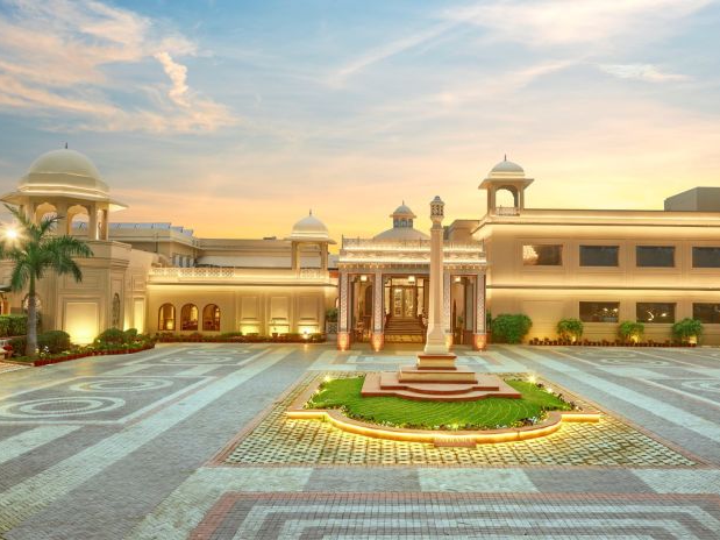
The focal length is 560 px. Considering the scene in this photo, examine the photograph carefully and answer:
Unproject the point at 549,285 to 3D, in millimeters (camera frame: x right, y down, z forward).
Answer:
(12528, 1043, 36060)

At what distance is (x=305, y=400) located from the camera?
16414 mm

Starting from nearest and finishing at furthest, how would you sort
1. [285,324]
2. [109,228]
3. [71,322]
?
[71,322], [285,324], [109,228]

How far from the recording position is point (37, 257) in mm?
26569

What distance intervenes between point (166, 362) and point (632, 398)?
19899mm

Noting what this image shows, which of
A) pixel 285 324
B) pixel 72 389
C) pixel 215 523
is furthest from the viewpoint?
pixel 285 324

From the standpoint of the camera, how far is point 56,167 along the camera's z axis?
32508 millimetres

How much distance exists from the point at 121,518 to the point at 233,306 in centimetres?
3028

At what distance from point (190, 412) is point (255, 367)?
375 inches

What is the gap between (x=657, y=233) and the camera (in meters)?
36.0

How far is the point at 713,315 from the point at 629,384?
20.4 m

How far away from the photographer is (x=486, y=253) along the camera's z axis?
37335 millimetres

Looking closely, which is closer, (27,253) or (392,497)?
(392,497)

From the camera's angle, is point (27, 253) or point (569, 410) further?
point (27, 253)

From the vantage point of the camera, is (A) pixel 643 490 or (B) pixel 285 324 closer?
(A) pixel 643 490

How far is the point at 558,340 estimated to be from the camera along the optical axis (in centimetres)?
3541

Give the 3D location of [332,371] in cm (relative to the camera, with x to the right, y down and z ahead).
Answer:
(-115, 428, 2354)

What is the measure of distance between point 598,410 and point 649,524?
25.1 ft

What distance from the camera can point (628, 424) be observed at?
14.0 meters

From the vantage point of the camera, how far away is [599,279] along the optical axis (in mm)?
36073

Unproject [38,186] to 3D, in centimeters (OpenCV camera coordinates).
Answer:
(-1756, -456, 3192)

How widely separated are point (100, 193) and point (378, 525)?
30.6 meters

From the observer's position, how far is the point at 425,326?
40.9m
